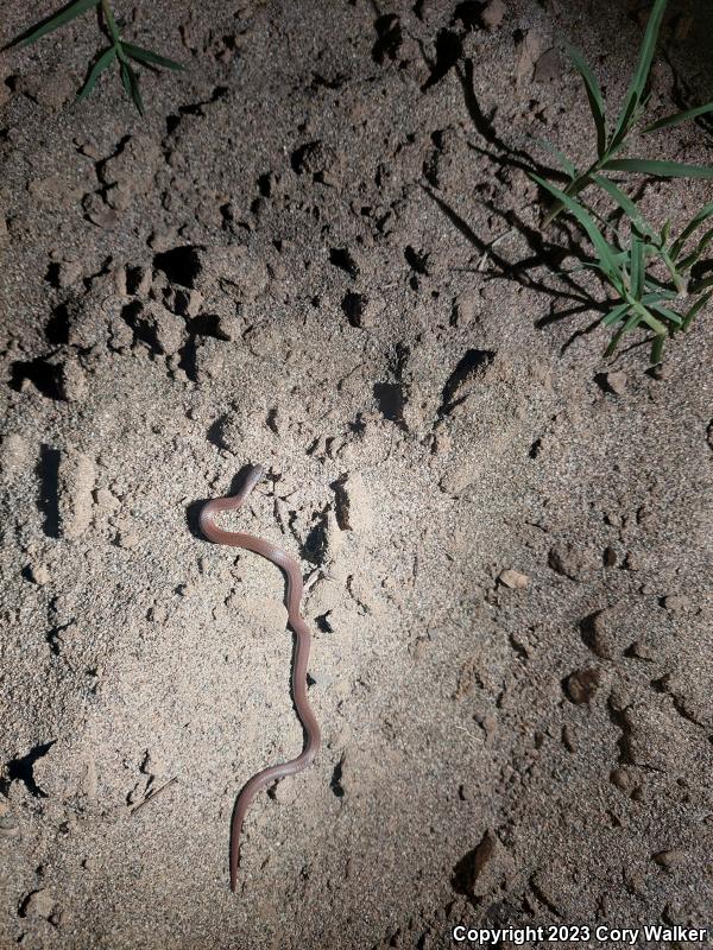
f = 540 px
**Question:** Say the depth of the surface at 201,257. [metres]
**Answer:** Looks like 0.239 metres.

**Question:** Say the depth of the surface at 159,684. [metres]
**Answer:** Looks like 0.266 metres.

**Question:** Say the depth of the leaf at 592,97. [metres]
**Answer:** Looks like 0.222 metres.

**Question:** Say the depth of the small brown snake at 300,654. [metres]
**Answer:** Looks like 0.282 metres.

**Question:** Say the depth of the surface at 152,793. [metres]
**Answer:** Looks like 0.267 metres.

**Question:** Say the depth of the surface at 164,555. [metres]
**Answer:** Looks like 0.271 metres.

